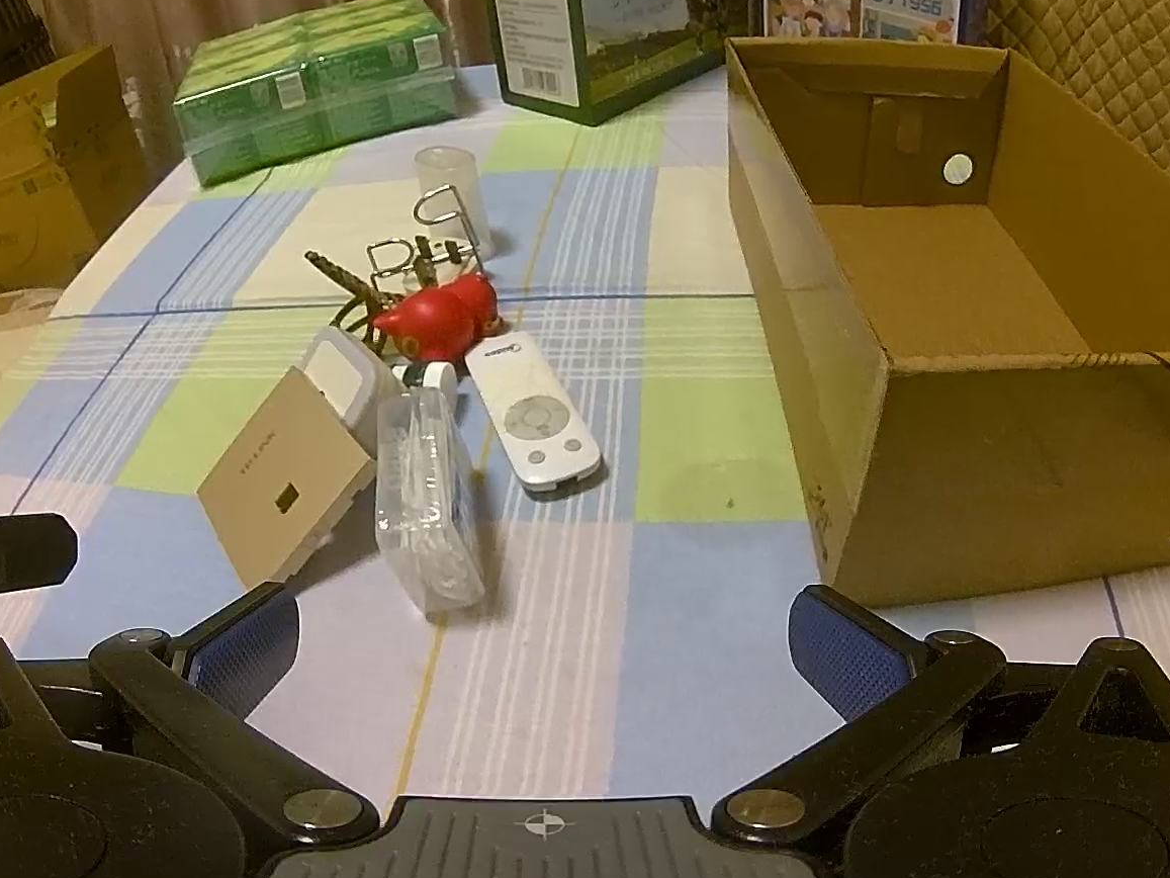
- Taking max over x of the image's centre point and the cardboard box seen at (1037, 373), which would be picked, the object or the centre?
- The object.
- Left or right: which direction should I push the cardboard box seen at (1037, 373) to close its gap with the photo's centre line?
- Left.
